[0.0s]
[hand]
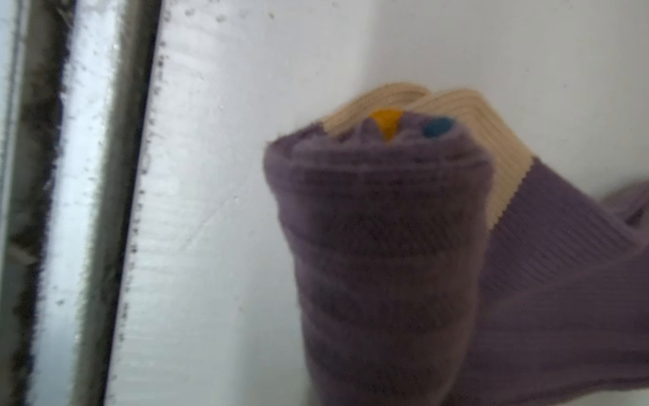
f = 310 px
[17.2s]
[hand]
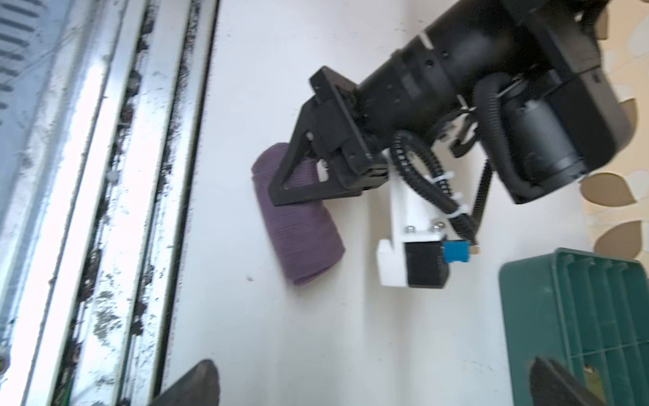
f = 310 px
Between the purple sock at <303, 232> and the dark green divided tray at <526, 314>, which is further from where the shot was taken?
The dark green divided tray
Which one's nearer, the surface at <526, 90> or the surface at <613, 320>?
The surface at <526, 90>
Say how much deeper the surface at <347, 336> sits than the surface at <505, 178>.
12 cm
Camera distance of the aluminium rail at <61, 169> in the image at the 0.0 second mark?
8 cm
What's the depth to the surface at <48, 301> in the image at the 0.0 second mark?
9 cm
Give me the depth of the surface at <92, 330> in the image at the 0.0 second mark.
9 cm
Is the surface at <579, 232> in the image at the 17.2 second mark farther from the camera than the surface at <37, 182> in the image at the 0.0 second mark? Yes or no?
Yes
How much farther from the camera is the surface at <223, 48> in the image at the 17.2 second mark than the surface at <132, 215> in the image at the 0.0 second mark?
22 cm
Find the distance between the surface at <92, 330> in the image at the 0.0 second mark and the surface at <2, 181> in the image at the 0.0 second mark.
4 cm
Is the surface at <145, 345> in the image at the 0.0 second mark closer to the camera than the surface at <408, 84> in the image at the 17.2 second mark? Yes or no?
Yes
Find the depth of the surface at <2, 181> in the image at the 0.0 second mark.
8 cm
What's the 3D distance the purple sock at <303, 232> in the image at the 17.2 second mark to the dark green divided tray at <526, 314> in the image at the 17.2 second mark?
30 cm
